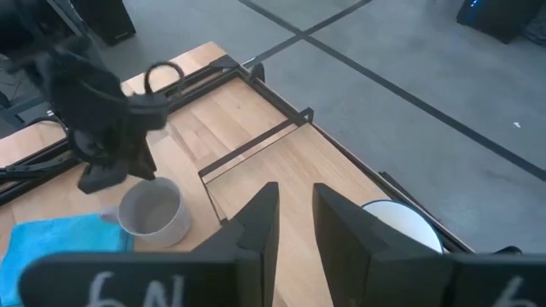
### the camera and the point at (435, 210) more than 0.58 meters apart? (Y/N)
Y

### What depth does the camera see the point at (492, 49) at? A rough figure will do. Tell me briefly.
Close to 2.1 meters.

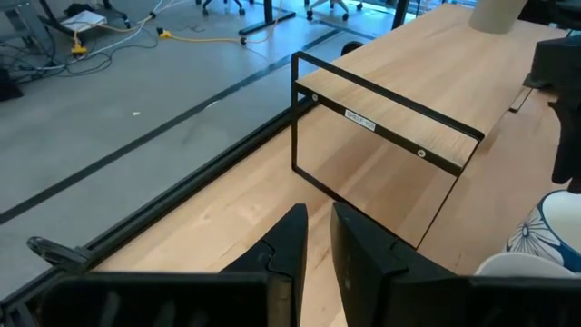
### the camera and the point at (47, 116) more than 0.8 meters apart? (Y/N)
Y

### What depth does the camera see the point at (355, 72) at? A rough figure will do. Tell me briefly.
Close to 0.4 meters.

